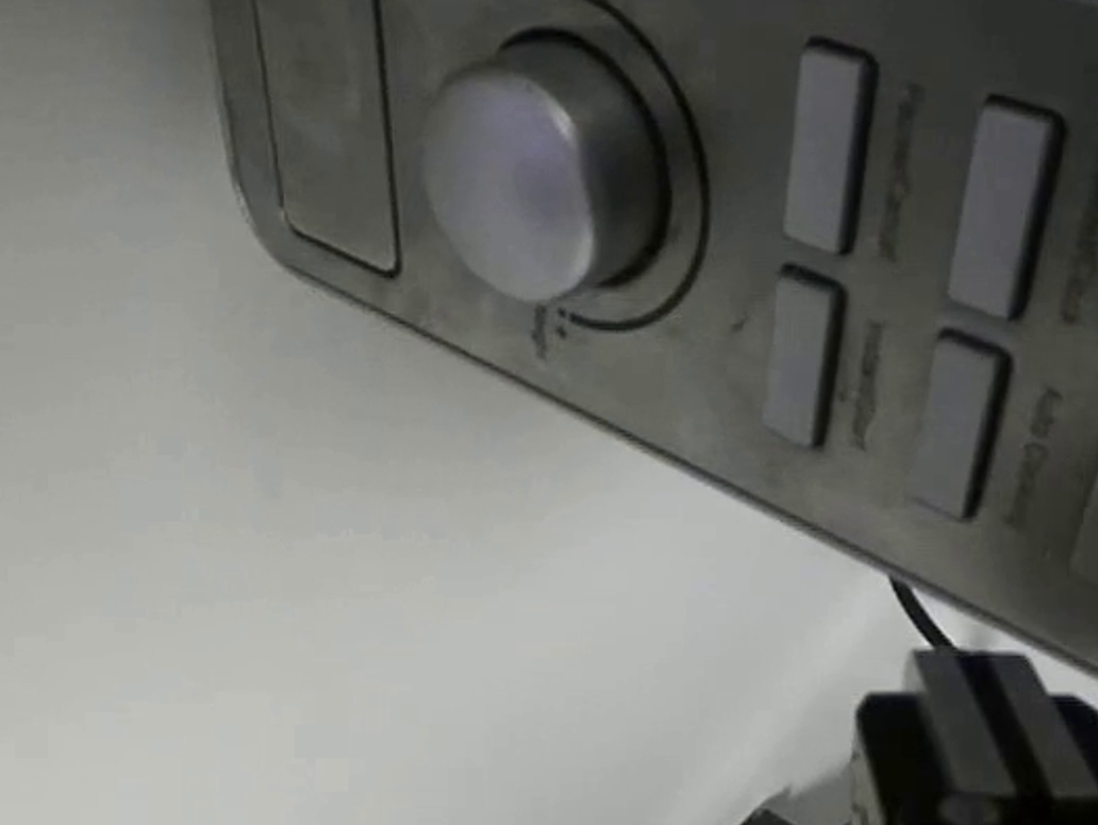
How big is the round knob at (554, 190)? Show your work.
Physical span ~ 2.9 cm
Opposite edges: (484, 64), (605, 281)
Span in the image = sqrt((605 - 484)**2 + (281 - 64)**2) = 248 px
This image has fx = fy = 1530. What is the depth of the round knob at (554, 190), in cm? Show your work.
Distance from the camera = focal length * physical span / span in the image = 1530 * 2.9 / 248 = 17.9 cm
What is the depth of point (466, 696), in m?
0.41
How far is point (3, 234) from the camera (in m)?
0.23
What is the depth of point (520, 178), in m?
0.19
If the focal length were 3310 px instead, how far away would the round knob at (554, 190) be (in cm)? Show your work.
Distance from the camera = focal length * physical span / span in the image = 3310 * 2.9 / 248 = 38.7 cm
